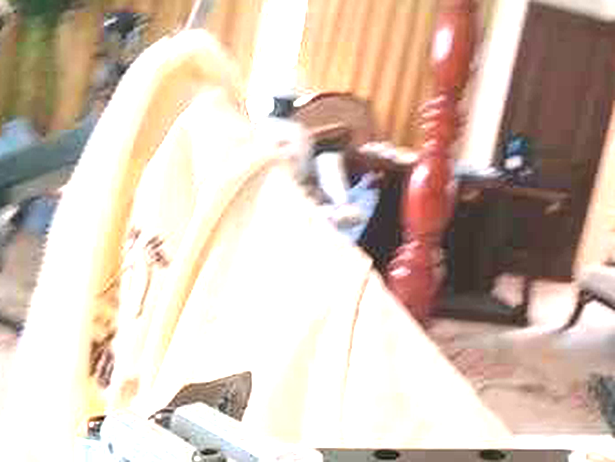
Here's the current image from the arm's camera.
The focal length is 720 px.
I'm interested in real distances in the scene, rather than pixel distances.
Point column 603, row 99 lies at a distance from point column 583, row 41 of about 0.48 m.
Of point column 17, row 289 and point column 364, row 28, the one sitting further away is point column 364, row 28.
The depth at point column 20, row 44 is 4.49 m.
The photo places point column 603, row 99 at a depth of 5.15 m.
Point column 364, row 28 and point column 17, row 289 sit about 3.31 m from each other.
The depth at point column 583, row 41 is 5.00 m.
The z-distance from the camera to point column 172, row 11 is 4.85 m.
